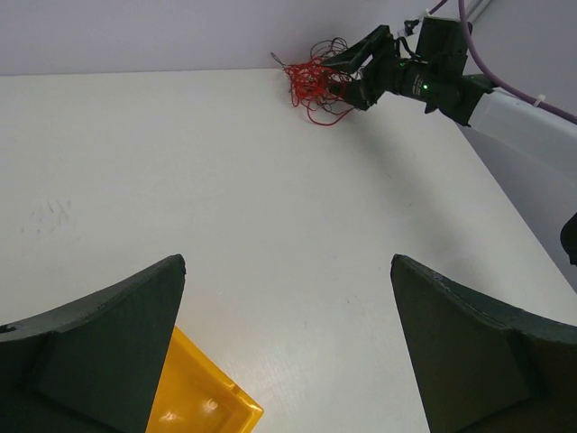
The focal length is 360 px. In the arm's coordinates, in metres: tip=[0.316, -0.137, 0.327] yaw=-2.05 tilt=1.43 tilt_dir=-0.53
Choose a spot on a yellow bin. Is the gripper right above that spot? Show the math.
Yellow bin: pixel (196, 399)
Spot straight below the gripper: (199, 363)
Offset right in the image ≈ 0.010 m
Offset up in the image ≈ -0.026 m
Image right, in the arm's axes = (cos(yaw), sin(yaw)) = (cos(-2.05), sin(-2.05)) = (-0.461, -0.887)
Image up, in the arm's axes = (-sin(yaw), cos(yaw)) = (0.887, -0.461)
Move = offset right × image right + offset up × image up = 0.010 × (-0.461, -0.887) + (-0.026) × (0.887, -0.461) = (-0.028, 0.003) m
Goal = tip + move = (0.316, -0.137) + (-0.028, 0.003) = (0.288, -0.134) m
Length of the move = √((-0.028)² + 0.003²) = 0.028 m
Lined up (within 0.02 m)? 0.028 ≥ 0.02, so no
